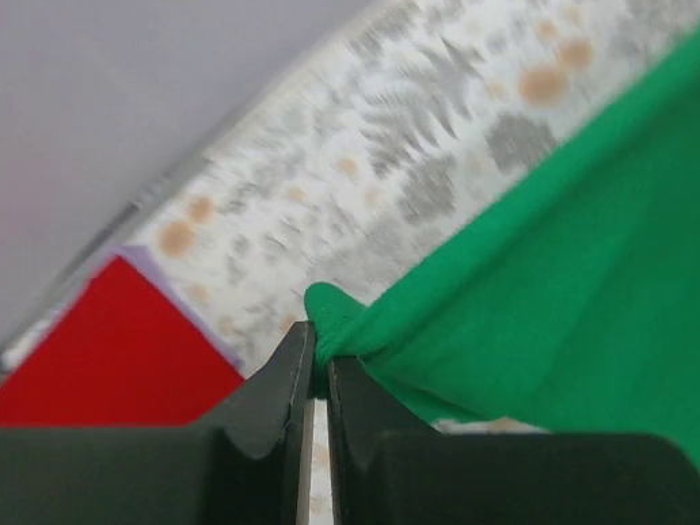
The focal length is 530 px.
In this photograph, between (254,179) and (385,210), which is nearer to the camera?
(385,210)

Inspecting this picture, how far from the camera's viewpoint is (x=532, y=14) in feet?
1.720

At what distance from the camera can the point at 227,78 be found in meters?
0.526

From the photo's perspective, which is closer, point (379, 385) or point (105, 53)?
point (379, 385)

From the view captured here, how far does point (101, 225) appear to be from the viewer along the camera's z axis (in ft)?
1.842

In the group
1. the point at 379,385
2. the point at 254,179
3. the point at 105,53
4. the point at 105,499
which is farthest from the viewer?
the point at 254,179

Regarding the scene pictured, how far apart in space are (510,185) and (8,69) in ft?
1.367

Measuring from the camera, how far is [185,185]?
57.2 centimetres

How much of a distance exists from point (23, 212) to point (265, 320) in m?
0.248

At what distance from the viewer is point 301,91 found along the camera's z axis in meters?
0.566

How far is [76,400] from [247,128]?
32.5 cm

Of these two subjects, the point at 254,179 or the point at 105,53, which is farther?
the point at 254,179

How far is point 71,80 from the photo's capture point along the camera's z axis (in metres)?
0.418

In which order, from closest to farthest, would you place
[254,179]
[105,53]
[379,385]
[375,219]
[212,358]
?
1. [379,385]
2. [105,53]
3. [212,358]
4. [375,219]
5. [254,179]

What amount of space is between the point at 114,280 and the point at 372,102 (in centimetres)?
31.3

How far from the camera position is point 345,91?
0.553 metres

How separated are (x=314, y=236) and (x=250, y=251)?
0.068 meters

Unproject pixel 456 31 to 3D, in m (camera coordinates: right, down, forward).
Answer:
(0.106, -0.230, 0.539)

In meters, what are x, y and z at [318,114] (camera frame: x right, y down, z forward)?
(-0.033, -0.153, 0.554)

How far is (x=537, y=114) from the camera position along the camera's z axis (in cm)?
49.6

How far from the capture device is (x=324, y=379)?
10.0cm

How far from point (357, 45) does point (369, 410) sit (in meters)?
0.541

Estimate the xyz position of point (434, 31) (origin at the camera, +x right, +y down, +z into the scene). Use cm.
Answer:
(8.5, -23.3, 54.6)
